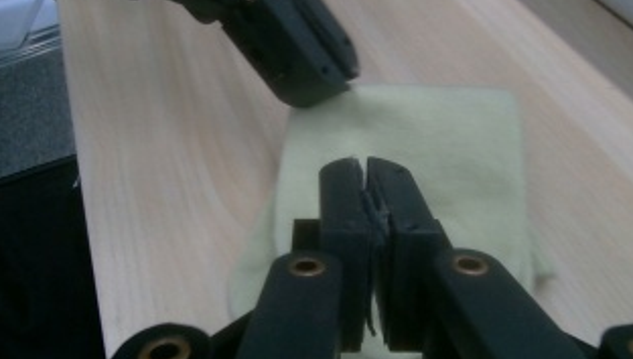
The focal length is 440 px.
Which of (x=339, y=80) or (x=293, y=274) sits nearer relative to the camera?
(x=293, y=274)

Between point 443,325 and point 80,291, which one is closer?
point 443,325

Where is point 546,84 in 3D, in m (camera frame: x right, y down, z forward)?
(0.099, -0.041, 0.187)

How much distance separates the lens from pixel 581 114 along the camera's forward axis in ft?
0.583

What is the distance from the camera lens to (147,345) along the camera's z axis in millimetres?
55

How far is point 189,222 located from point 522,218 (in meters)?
0.118

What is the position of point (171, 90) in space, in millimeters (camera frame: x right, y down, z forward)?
(-65, -40, 198)

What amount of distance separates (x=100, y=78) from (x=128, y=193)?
69 millimetres

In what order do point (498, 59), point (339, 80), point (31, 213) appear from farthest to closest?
point (31, 213)
point (498, 59)
point (339, 80)

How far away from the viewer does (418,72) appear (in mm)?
195

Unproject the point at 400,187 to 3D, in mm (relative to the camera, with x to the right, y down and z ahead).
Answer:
(16, 1, 83)

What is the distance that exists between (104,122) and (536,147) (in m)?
0.180

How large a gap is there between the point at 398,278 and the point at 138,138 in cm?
14.7

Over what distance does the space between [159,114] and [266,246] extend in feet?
0.265

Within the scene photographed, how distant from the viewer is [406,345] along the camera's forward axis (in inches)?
2.93

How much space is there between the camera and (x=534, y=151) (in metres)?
0.170

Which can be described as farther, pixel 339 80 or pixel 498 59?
pixel 498 59

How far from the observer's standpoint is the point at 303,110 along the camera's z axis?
17.4 cm

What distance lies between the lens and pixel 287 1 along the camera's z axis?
13.3cm

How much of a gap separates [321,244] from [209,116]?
0.427 ft

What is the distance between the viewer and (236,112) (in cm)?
18.9

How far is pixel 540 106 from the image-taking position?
0.181 meters

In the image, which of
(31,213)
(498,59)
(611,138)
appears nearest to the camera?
(611,138)
